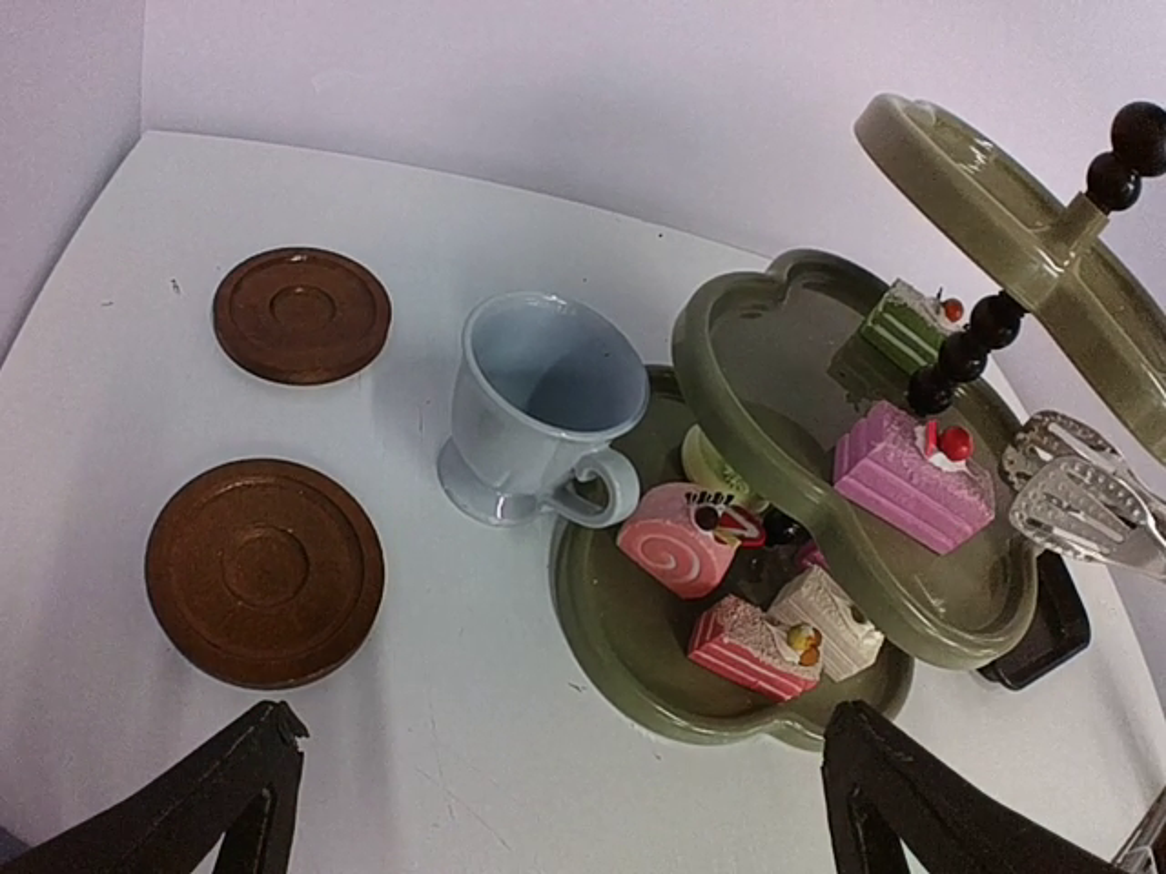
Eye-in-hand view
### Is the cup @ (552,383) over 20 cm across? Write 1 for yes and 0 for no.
0

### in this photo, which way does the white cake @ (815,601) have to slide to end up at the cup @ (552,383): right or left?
left

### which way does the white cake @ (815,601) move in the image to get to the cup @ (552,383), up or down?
up

